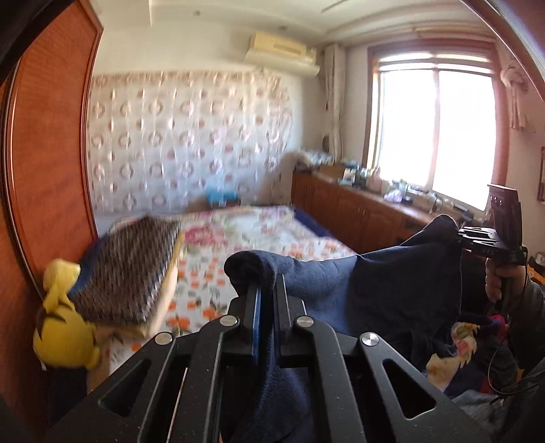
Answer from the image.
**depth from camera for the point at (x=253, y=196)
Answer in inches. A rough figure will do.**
I'd estimate 93 in.

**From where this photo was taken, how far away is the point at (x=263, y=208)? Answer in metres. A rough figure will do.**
It's about 1.74 m away.

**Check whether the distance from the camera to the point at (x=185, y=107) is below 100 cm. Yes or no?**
no

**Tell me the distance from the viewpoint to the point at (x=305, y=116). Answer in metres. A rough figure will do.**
It's 2.27 m away.

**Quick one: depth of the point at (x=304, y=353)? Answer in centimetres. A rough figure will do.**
Roughly 6 cm from the viewpoint.

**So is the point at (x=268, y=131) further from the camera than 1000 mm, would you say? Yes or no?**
yes

